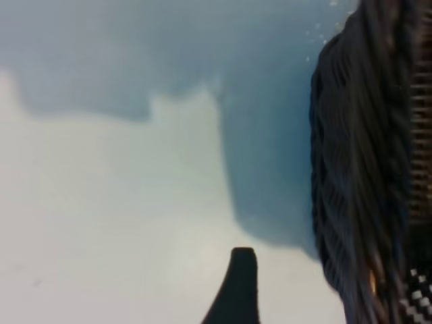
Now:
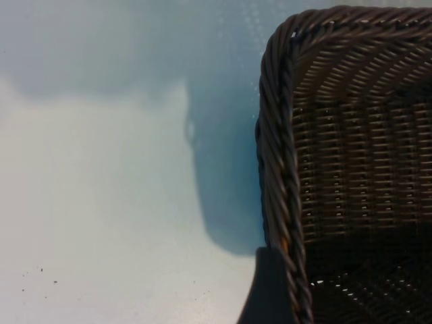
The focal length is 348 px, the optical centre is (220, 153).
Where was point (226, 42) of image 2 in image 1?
out of view
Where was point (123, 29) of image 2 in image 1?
out of view
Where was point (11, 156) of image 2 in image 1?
out of view
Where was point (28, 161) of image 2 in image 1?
out of view
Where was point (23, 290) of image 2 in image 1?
out of view
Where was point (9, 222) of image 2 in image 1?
out of view
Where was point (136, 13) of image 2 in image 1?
out of view
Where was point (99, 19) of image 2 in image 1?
out of view
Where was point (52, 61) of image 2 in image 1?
out of view
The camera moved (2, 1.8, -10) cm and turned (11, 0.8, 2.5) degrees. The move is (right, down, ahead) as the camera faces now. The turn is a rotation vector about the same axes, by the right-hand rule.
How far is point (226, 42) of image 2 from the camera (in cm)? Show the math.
In image 1: out of view, so can't triangulate
Estimated depth: about 30.3 cm
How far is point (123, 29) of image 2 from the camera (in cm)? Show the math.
In image 1: out of view, so can't triangulate
Estimated depth: about 28.0 cm
